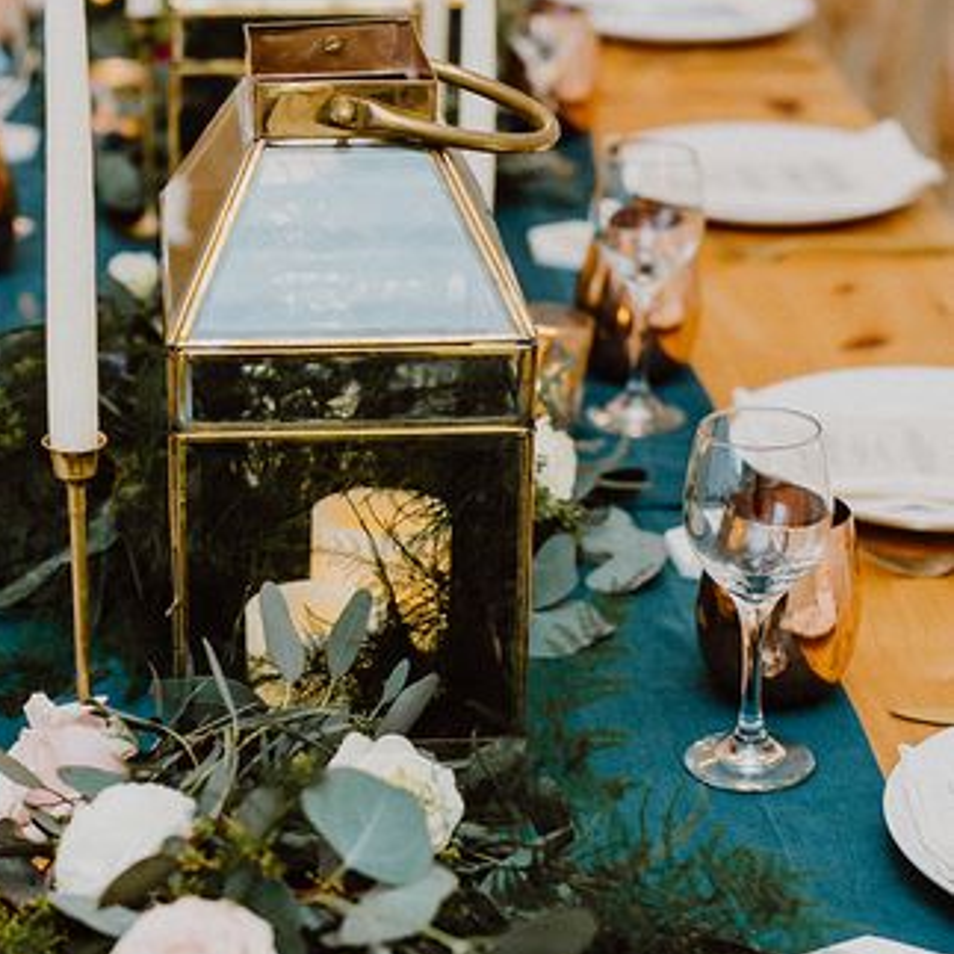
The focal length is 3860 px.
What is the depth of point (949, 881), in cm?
164.8
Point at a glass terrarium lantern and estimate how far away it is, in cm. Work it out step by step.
Location: (352, 373)
Endpoints: (317, 25), (429, 733)
Size in pixels = sqrt((429 - 317)**2 + (733 - 25)**2) = 717 px
Actual size ~ 31.1 cm
Distance = focal length * actual size / size in pixels = 3860 * 31.1 / 717 = 167.4 cm
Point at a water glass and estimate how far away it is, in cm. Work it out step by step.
Location: (754, 565)
Endpoints: (748, 790), (760, 406)
Size in pixels = sqrt((760 - 748)**2 + (790 - 406)**2) = 384 px
Actual size ~ 17.3 cm
Distance = focal length * actual size / size in pixels = 3860 * 17.3 / 384 = 173.9 cm
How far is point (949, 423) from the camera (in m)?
2.158
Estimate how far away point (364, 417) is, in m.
1.655
